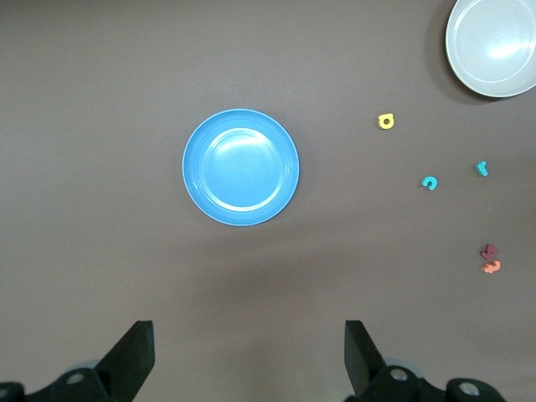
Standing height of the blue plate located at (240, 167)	19mm
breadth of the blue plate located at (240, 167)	196mm
